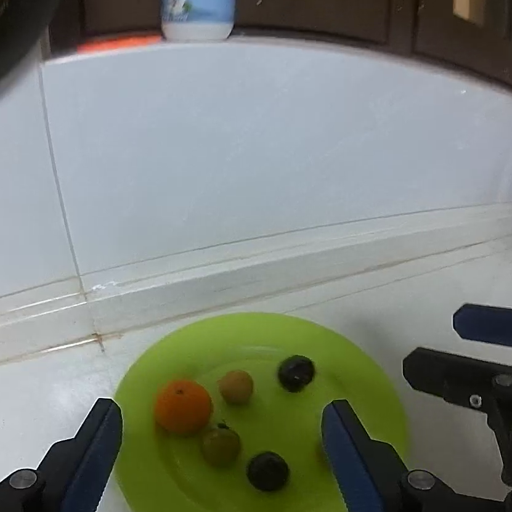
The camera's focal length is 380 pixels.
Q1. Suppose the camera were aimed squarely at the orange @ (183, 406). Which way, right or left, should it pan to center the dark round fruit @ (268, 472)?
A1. right

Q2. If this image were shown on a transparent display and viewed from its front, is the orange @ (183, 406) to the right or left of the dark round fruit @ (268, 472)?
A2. left

